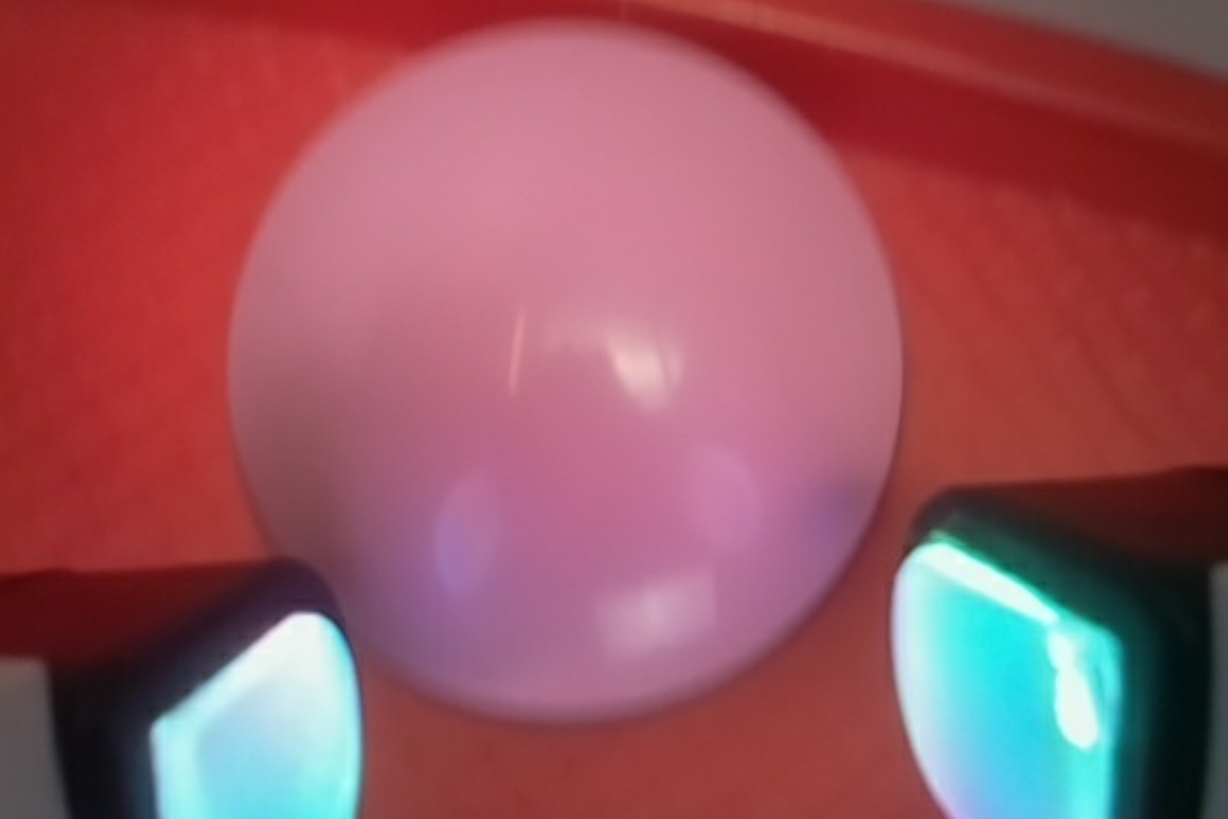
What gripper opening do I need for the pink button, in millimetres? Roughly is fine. 66 mm
